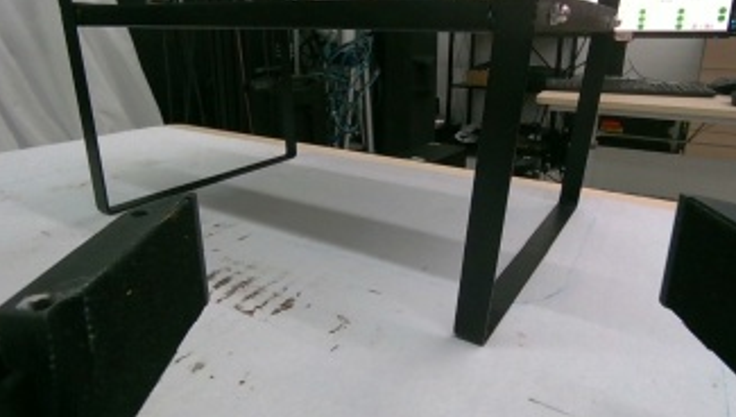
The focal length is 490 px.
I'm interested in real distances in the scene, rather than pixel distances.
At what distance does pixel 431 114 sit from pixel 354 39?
1.918ft

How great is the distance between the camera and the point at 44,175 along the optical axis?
0.473 metres

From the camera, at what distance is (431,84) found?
8.576ft

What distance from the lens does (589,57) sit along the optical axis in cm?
34.3

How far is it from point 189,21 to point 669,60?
2871mm

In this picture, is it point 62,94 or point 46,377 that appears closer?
point 46,377

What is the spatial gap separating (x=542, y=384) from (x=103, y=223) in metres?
0.312

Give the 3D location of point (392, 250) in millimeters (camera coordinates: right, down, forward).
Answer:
(16, 26, 314)

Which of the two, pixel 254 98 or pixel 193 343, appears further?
pixel 254 98

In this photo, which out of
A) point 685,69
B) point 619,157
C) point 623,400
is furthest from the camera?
point 685,69

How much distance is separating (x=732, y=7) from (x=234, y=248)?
156.2 cm

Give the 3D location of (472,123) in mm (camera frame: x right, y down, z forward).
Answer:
(736, -600, 3418)

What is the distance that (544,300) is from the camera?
25.6 centimetres

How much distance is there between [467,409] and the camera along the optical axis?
18.6cm

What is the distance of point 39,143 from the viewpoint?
5.526 ft

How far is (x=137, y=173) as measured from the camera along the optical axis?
1.565 feet

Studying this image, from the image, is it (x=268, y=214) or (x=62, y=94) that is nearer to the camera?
(x=268, y=214)

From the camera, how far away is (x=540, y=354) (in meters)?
0.214

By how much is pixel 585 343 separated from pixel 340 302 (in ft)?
0.388

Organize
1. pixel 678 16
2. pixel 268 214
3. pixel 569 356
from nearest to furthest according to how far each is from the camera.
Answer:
1. pixel 569 356
2. pixel 268 214
3. pixel 678 16

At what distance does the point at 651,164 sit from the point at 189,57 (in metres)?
1.610

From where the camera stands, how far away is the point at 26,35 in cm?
162.5

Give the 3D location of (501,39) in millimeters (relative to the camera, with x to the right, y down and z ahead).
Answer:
(49, -62, 175)
